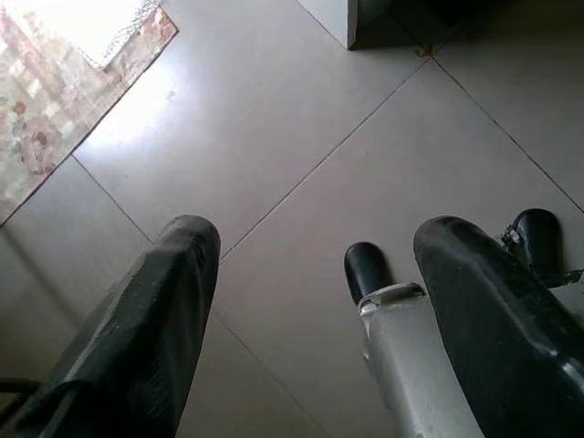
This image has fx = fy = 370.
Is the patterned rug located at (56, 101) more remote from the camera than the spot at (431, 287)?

Yes

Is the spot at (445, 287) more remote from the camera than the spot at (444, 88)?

No

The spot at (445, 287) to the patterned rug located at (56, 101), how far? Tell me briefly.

It comes to 0.825 m.

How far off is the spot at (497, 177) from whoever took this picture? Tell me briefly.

Estimated at 0.600 m.

